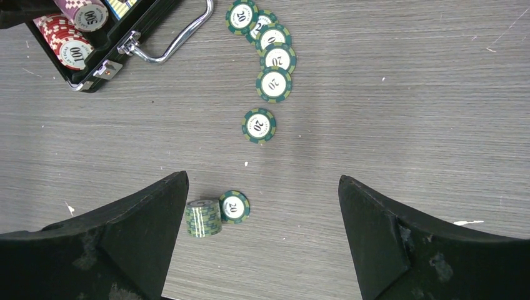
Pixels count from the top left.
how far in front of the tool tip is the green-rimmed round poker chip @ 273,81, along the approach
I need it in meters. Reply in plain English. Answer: The approach-axis offset between the TCP and the green-rimmed round poker chip @ 273,81 is 0.166 metres.
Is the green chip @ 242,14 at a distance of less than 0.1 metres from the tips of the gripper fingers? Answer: No
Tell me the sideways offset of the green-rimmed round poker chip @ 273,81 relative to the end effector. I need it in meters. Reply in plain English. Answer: The TCP must translate sideways to align with the green-rimmed round poker chip @ 273,81, by 0.010 metres to the right.
